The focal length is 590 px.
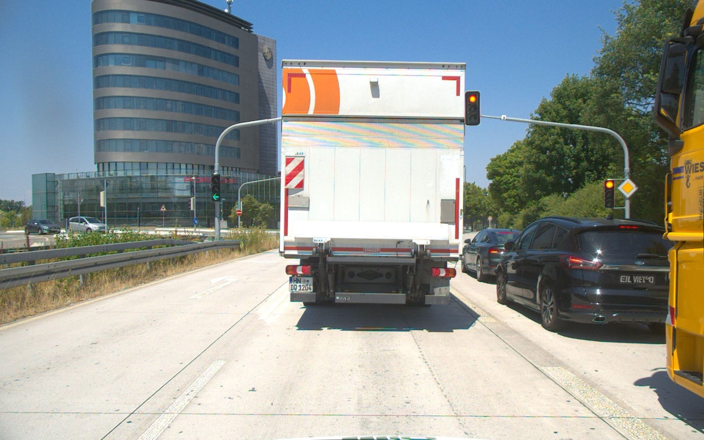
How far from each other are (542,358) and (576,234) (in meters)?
2.28

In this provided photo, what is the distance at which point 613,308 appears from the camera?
7791 millimetres

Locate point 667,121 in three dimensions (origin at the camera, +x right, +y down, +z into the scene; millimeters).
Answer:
(2451, -716, 4680)

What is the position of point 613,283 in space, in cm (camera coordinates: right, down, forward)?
(337, 85, 782)

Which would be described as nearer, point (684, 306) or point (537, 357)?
point (684, 306)

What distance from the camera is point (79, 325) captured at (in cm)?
866

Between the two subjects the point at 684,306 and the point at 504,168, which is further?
the point at 504,168

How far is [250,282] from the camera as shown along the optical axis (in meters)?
14.6

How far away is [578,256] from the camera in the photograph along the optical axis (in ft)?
26.7

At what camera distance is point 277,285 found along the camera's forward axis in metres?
14.0

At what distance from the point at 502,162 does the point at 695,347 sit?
69248mm

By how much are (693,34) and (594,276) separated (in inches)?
154

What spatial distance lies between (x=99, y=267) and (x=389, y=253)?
7599mm

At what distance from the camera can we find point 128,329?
27.3 feet

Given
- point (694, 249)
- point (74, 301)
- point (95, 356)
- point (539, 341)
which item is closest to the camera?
point (694, 249)

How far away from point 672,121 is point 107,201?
48179mm

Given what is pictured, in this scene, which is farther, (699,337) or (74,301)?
(74,301)

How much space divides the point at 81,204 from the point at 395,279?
114 feet

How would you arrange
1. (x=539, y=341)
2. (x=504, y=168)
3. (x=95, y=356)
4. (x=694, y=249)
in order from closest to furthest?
1. (x=694, y=249)
2. (x=95, y=356)
3. (x=539, y=341)
4. (x=504, y=168)

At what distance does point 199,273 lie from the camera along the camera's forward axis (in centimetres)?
1684

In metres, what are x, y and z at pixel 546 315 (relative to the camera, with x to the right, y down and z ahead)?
(2.87, 1.44, 8.99)

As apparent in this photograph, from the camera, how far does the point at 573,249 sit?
833 cm

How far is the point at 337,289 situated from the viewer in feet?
27.8
